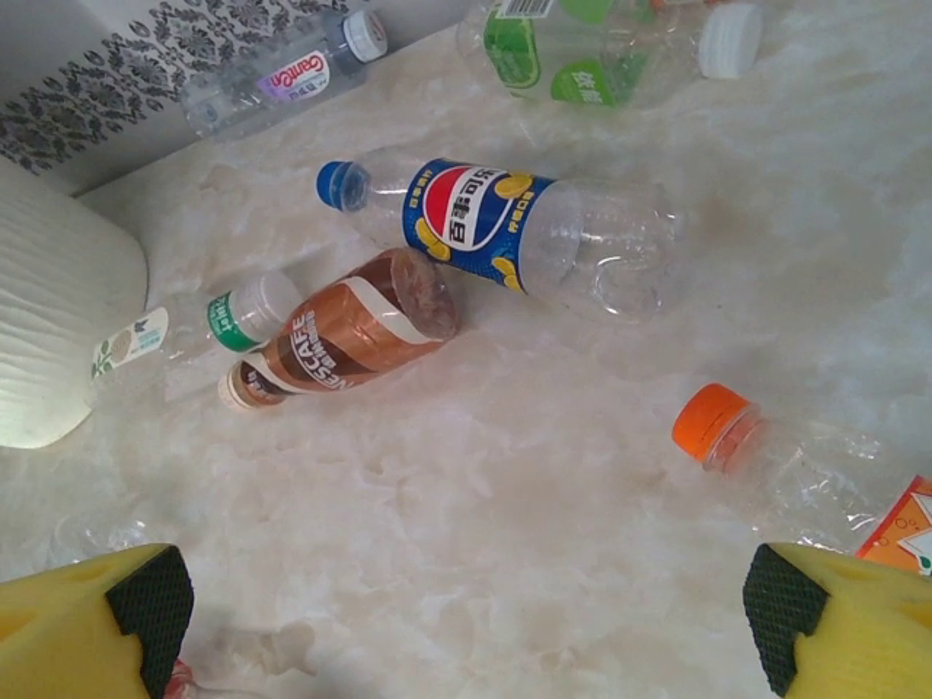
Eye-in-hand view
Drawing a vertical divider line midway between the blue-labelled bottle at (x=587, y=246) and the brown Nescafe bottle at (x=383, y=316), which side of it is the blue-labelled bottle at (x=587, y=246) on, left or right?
Right.

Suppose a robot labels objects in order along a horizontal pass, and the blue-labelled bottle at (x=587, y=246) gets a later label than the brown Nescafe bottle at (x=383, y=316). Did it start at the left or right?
Left.

